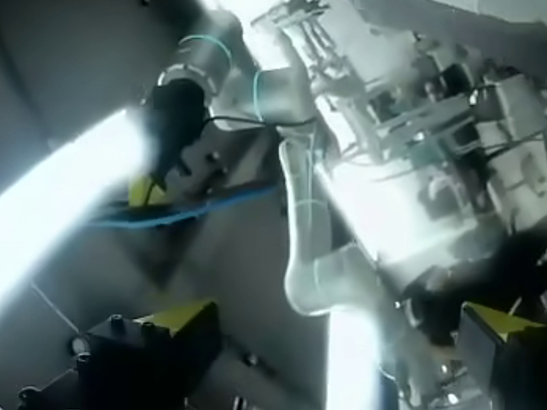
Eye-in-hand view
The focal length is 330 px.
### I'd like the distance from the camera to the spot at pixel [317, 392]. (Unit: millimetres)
3322 mm

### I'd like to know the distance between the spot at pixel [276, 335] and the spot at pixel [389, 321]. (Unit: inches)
110 in

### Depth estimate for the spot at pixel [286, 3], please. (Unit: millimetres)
1574 mm

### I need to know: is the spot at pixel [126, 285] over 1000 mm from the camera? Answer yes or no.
yes

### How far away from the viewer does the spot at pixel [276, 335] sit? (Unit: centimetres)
329 cm

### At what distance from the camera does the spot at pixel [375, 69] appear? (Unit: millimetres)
3971 mm

